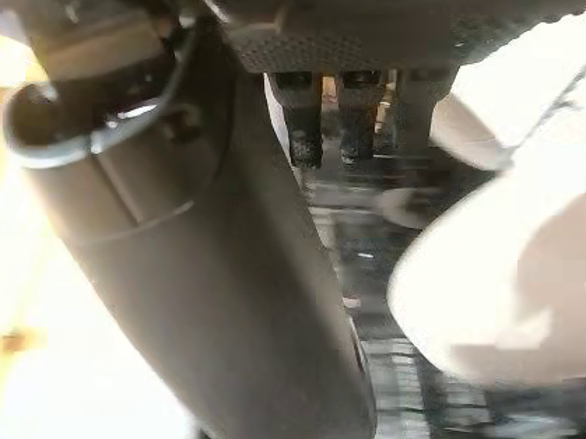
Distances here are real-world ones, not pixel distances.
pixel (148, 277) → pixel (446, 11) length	6 centimetres
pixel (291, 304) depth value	7 centimetres
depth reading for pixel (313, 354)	8 centimetres
